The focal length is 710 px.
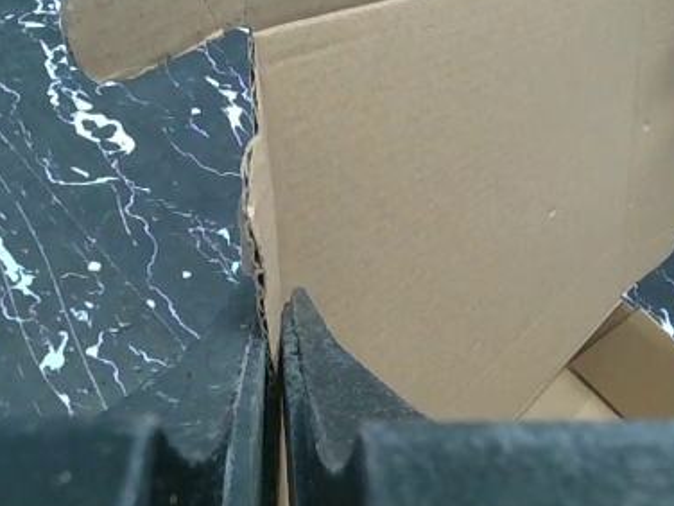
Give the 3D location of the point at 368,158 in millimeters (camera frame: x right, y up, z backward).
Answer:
(7, 22, -163)

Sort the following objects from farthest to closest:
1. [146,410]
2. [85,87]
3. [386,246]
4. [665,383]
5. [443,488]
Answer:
[85,87], [665,383], [386,246], [146,410], [443,488]

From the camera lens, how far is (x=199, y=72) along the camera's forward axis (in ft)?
1.542

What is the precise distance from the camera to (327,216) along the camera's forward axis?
157 millimetres

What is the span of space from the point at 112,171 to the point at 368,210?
0.894 ft

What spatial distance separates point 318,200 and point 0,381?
0.759ft

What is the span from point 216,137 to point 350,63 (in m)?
0.305

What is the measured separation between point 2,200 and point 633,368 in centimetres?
35.0

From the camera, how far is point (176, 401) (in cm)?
8.5

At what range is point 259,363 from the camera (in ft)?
0.332

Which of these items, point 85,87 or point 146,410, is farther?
point 85,87

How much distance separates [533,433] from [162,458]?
0.064 feet

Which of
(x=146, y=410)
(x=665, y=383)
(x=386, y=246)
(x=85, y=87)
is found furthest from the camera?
(x=85, y=87)

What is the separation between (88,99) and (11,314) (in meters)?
0.157

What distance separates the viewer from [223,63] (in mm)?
484

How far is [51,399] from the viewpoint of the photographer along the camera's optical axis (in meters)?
0.317

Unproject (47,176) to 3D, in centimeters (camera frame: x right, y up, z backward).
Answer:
(-16.4, 4.3, -38.4)

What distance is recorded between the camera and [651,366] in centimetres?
38.1

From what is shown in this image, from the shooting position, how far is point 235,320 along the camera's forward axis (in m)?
0.119

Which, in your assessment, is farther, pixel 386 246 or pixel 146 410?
pixel 386 246

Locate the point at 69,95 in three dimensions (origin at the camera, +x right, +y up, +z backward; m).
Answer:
(-0.167, 0.098, -0.423)

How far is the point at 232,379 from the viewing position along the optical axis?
9.2cm

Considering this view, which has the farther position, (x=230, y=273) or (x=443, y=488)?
(x=230, y=273)
